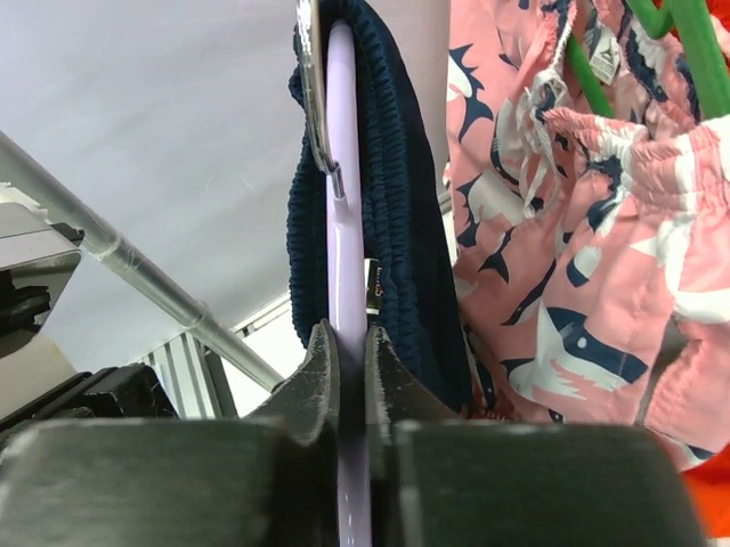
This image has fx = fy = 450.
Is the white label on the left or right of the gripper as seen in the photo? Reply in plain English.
The answer is right.
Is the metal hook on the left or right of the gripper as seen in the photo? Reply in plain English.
The answer is left.
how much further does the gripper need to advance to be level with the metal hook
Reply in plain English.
Looks like 75 mm.
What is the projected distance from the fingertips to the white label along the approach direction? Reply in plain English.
It's 160 mm.
